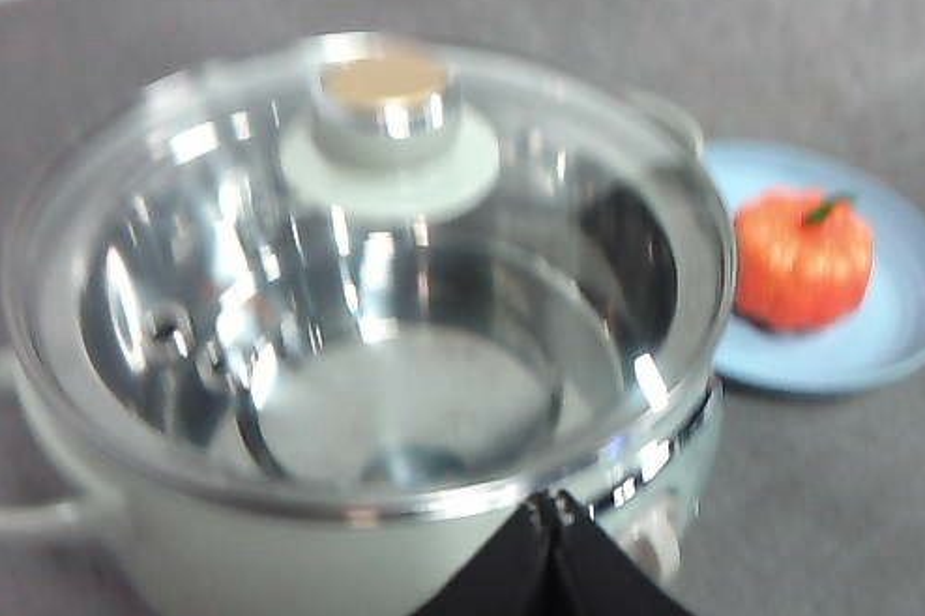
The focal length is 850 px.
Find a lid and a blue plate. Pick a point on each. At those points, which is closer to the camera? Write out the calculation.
Lid: pixel (416, 326), depth ~ 36.8 cm
Blue plate: pixel (903, 319), depth ~ 46.3 cm
Depths: 36.8 < 46.3
Closer: lid
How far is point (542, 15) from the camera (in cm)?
64.4
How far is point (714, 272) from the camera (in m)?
0.285
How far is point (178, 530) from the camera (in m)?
0.237
